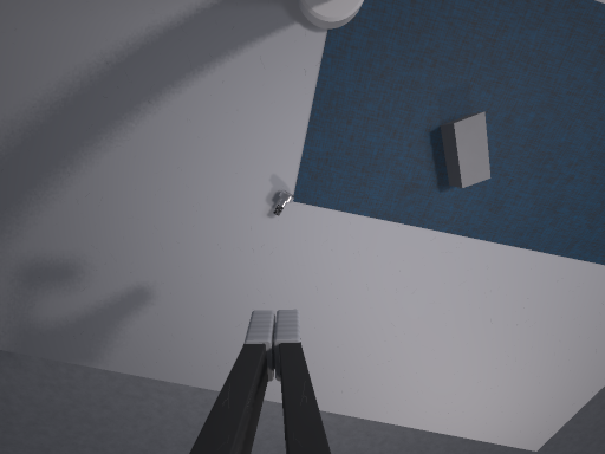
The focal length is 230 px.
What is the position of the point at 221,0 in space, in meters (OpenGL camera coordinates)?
(-0.100, 0.280, -0.279)

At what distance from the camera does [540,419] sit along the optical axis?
57.2cm

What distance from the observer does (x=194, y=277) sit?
403 millimetres

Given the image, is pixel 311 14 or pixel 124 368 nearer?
pixel 311 14

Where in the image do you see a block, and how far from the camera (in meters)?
(466, 150), 0.319 meters

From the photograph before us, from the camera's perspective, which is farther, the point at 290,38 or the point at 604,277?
the point at 604,277

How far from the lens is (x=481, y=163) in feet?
1.070

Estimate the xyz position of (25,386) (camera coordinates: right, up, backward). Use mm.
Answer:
(-1871, -1073, -1524)

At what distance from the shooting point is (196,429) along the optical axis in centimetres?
173.3

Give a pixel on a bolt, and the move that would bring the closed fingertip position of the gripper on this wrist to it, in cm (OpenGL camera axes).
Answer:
(283,202), offset (-1.7, 8.9, -23.3)

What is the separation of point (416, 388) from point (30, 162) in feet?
2.721

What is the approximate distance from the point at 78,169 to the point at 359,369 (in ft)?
2.052

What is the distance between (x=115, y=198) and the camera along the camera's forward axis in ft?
1.156

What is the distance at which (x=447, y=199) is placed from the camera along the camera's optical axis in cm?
37.3

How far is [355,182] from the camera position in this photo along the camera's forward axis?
1.175ft

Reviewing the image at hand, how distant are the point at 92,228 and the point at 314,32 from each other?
0.445m

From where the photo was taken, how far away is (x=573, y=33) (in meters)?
0.304

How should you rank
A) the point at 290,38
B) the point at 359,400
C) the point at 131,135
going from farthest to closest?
the point at 359,400 → the point at 131,135 → the point at 290,38

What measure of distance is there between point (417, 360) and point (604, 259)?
0.395 meters
